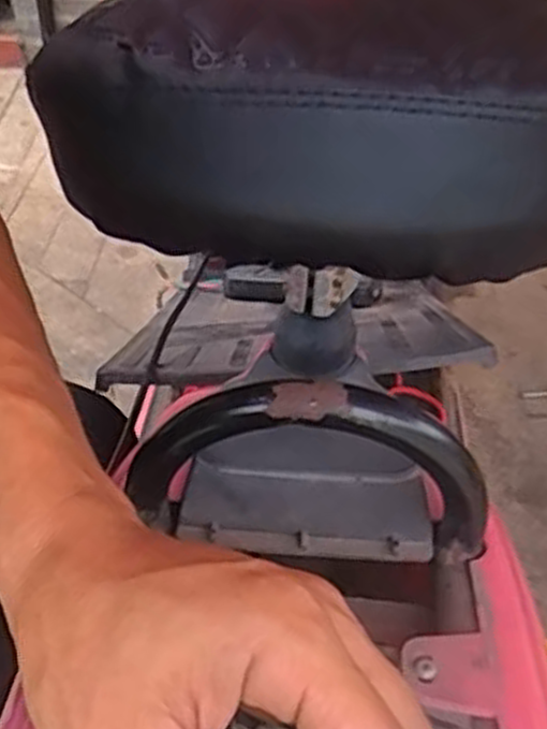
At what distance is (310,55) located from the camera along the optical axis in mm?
252

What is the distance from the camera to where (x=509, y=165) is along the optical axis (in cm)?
25.4

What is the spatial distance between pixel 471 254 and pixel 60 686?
0.171m

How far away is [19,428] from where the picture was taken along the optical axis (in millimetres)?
252

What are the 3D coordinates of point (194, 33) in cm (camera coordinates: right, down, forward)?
(-2.3, -9.7, 26.2)

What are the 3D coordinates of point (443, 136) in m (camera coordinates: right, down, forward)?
(0.048, -0.064, 0.250)

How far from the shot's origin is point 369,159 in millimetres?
252

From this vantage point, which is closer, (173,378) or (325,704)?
(325,704)

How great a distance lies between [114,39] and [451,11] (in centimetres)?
11.0

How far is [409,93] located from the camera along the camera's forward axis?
243mm

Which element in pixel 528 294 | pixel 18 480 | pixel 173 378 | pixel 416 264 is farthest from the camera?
pixel 528 294

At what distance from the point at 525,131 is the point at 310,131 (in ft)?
0.200

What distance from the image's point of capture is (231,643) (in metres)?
0.201

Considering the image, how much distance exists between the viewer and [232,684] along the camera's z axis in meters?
0.204

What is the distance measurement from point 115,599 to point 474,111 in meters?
0.164

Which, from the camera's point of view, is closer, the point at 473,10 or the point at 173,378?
the point at 473,10

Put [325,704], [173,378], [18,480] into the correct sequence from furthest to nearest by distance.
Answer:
[173,378], [18,480], [325,704]

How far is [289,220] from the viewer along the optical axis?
0.258 meters

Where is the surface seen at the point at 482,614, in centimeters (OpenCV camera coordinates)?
(8.2, 9.8, 34.0)

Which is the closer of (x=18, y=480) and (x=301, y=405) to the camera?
(x=18, y=480)

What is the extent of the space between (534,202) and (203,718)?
0.169m

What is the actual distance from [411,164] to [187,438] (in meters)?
0.148

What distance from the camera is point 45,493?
0.240 meters
